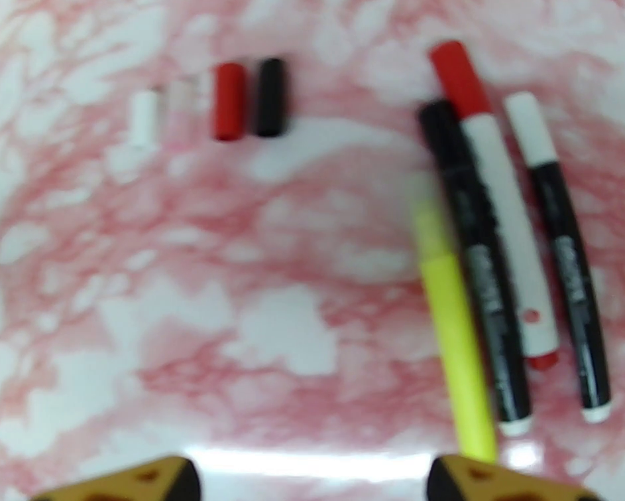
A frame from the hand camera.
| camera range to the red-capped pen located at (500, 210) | 16.3 cm |
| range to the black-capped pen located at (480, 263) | 16.4 cm |
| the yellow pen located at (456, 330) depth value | 16.6 cm |
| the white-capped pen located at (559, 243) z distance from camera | 15.7 cm |
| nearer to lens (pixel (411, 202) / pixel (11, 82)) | pixel (411, 202) |
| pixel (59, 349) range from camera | 23.8 cm |
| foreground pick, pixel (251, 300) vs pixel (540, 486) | pixel (540, 486) |
